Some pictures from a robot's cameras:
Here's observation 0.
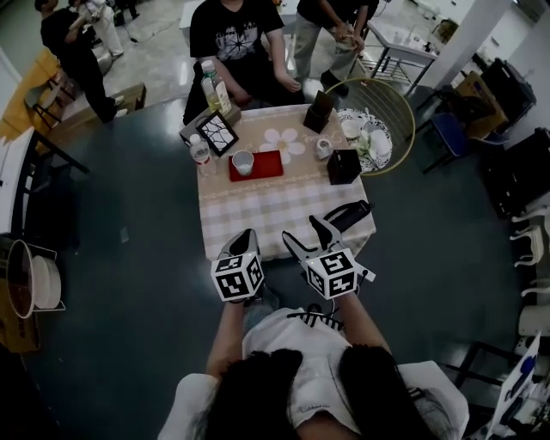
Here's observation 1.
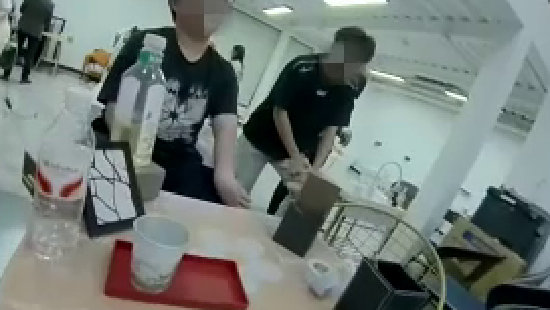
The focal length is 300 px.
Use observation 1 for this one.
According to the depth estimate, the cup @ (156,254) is 35.1 centimeters from the camera.
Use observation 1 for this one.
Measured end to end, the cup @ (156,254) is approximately 9.8 centimeters.
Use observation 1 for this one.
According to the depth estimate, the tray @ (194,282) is 43.0 centimeters from the camera.
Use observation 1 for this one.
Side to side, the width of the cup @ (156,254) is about 6.5 centimeters.
